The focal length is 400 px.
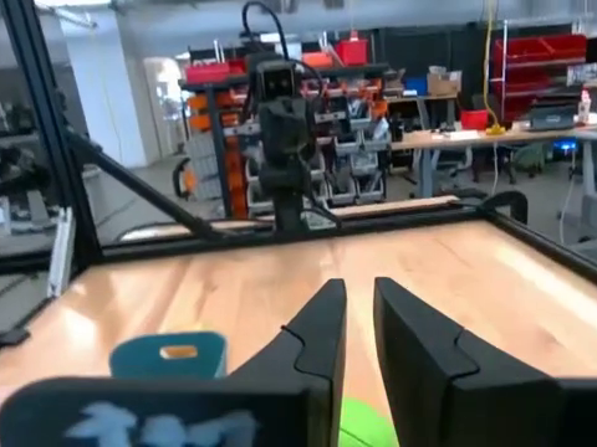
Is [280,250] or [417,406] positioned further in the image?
[280,250]

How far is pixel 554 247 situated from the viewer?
1.767 ft

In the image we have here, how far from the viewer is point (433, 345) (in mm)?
65

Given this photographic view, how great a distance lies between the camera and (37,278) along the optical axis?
676 mm

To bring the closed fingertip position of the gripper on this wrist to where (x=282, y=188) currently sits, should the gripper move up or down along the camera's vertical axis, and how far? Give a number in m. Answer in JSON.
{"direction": "up", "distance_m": 0.081}

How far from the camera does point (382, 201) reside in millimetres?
2204

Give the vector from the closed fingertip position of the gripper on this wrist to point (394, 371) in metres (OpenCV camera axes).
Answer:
(0.004, 0.012, -0.026)

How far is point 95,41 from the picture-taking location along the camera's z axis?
453.9 centimetres

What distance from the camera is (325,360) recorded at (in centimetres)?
6.2

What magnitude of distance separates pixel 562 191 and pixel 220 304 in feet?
11.971

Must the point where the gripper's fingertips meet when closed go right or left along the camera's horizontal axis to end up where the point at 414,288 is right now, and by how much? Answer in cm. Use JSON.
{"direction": "right", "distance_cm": 13.5}

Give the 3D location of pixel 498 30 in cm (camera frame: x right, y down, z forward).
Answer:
(178.5, -172.8, 347.4)

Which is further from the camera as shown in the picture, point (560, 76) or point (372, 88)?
point (560, 76)

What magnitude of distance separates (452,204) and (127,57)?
480.9 centimetres

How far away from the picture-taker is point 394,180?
11.924ft

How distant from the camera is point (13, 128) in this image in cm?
349.7

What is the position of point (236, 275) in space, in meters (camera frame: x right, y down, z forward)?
(-0.091, 0.077, 0.607)

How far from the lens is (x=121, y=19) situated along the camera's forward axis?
4.531 meters

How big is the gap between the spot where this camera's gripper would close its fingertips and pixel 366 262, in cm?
50.4

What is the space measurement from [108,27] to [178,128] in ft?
4.196

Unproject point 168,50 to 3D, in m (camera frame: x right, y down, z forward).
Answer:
(-1.469, -1.971, 4.616)

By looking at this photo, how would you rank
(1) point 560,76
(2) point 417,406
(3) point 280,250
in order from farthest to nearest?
(1) point 560,76, (3) point 280,250, (2) point 417,406

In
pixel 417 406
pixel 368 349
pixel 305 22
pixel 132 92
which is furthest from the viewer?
pixel 132 92

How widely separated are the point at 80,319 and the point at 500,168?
3842 millimetres

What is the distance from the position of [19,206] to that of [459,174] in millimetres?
3329

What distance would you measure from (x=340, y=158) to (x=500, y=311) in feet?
5.691

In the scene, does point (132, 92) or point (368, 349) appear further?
point (132, 92)
